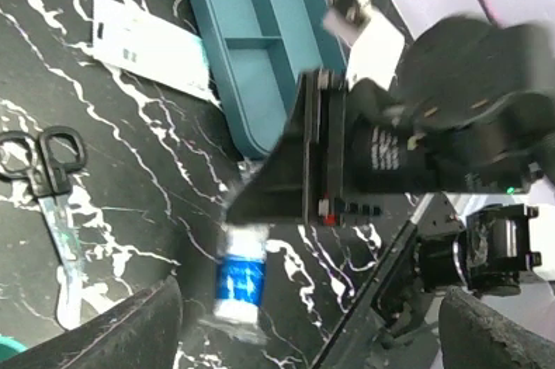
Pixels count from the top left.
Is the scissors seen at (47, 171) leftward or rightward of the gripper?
left
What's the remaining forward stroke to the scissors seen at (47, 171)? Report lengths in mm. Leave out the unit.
181
